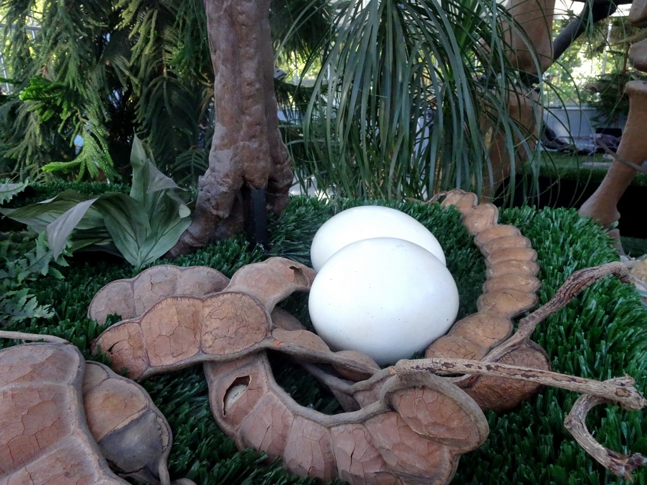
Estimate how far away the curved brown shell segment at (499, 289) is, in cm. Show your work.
Edge pixels: (492, 204), (482, 409)
Physical size ≈ 28.5 cm
Size in the image = √((492 − 482)² + (409 − 204)²) = 205 px
Focal length ≈ 460 px
Distance = focal length × physical size ÷ size in the image = 460 × 28.5 ÷ 205 = 64.0 cm
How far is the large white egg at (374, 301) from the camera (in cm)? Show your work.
Edge pixels: (308, 300), (459, 300)
Physical size ≈ 18.0 cm
Size in the image = 459 − 308 = 151 px
Distance = focal length × physical size ÷ size in the image = 460 × 18.0 ÷ 151 = 54.8 cm
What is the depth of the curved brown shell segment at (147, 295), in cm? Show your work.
Edge pixels: (87, 316), (223, 274)
Physical size ≈ 18.4 cm
Size in the image = √((223 − 87)² + (316 − 274)²) = 142 px
Distance = focal length × physical size ÷ size in the image = 460 × 18.4 ÷ 142 = 59.6 cm
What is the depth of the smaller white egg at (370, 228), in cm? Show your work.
Edge pixels: (310, 250), (439, 243)
Physical size ≈ 20.4 cm
Size in the image = √((439 − 310)² + (250 − 243)²) = 129 px
Distance = focal length × physical size ÷ size in the image = 460 × 20.4 ÷ 129 = 72.7 cm
